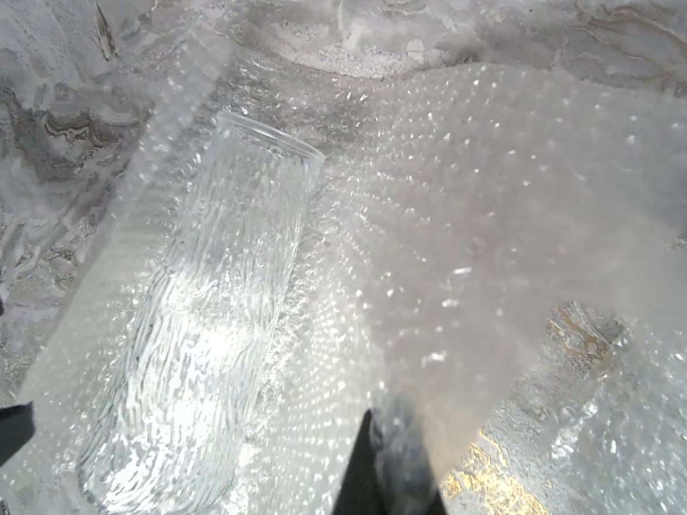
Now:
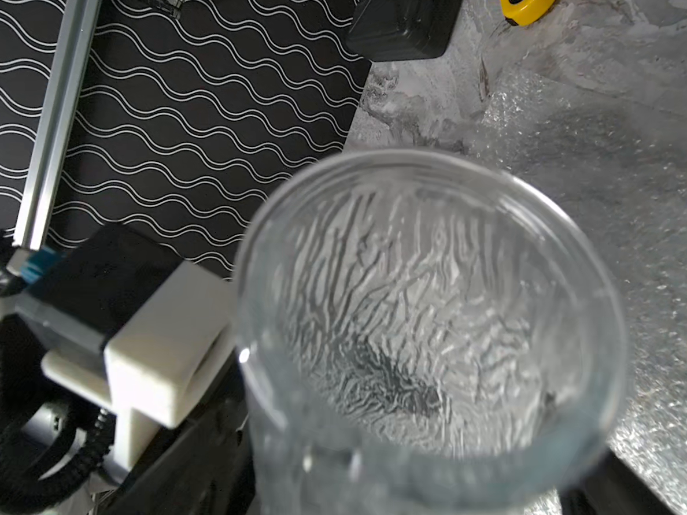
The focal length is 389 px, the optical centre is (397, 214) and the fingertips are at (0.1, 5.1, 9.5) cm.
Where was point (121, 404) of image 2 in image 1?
out of view
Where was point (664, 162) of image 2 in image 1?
[306, 126]
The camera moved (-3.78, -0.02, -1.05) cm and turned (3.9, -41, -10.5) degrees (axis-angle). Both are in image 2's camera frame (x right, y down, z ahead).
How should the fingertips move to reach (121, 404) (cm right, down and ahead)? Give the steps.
Same point in image 1: out of view, so can't triangulate
Depth: about 13.1 cm
Right of the camera: about -9.3 cm
Down from the camera: about 6.0 cm
Offset = (right, down, depth) - fingertips = (-9.3, 6.0, 13.1) - (0.1, 5.1, 9.5) = (-9.4, 0.9, 3.6) cm
Between the fingers? no
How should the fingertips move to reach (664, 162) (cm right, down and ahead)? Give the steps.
Same point in image 1: (306, 126)
Lens distortion: small
Without the rotation = (306, 126) rotated by (-3.9, 41, 10.5) degrees = (618, 158)
Parallax in x = 618 - 664 = -46 px
Pixels from centre = 618 - 397 = 221 px
Depth = (focal length * move right - pixels from centre * move ahead) / parallax = (389 * (-3.78) - 221 * (-1.05)) / (-46) = (-1470.42 - (-232.05)) / (-46) = -1238.37 / (-46) = 26.9 cm
Right of the camera: about 18.4 cm
Down from the camera: about -3.3 cm
Offset = (right, down, depth) - fingertips = (18.4, -3.3, 26.9) - (0.1, 5.1, 9.5) = (18.3, -8.4, 17.4) cm
Between the fingers? no
